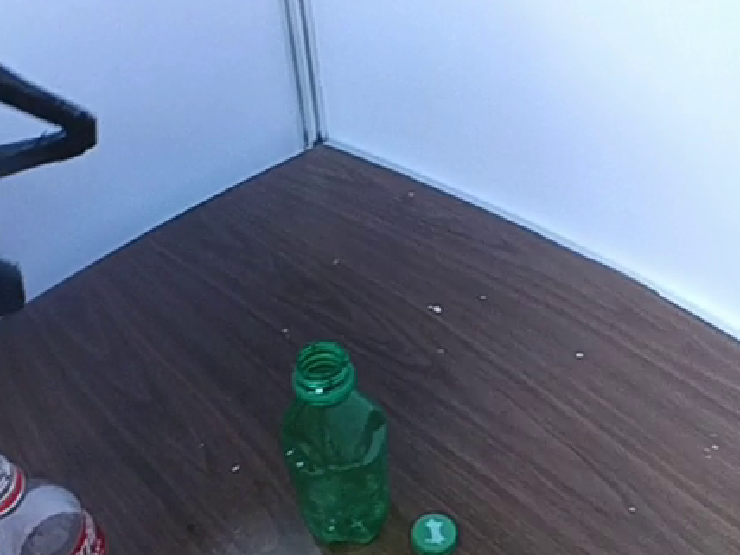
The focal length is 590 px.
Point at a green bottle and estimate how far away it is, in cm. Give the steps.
Position in the image: (332, 431)
Opposite edges: (282, 445), (386, 441)
Size in the image = √((386 − 282)² + (445 − 441)²) = 104 px
True size ≈ 5.8 cm
Depth = focal length × true size / size in the image = 590 × 5.8 / 104 = 32.9 cm
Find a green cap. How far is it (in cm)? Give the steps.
Position in the image: (433, 531)
Opposite edges: (412, 536), (457, 536)
Size in the image = 457 − 412 = 45 px
True size ≈ 3.0 cm
Depth = focal length × true size / size in the image = 590 × 3.0 / 45 = 39.3 cm
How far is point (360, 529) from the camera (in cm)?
36.6
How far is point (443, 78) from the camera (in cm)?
62.4
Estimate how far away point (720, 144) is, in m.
0.42
